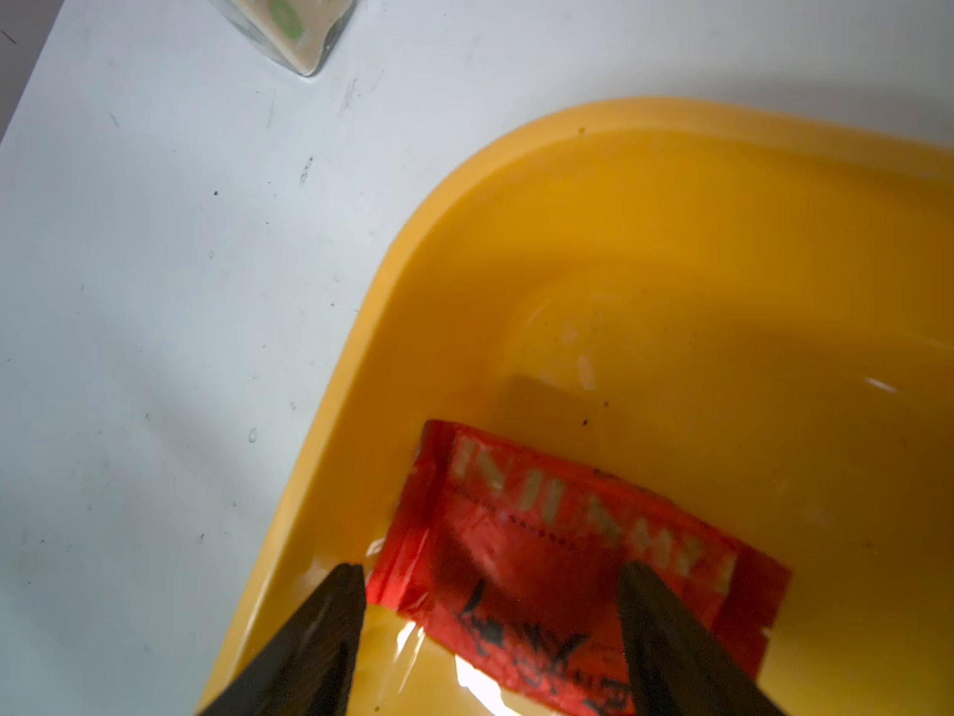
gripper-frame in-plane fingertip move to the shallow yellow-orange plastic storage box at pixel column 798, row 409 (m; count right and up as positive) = [+0.082, +0.028]
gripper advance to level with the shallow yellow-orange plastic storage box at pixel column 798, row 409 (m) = 0.028
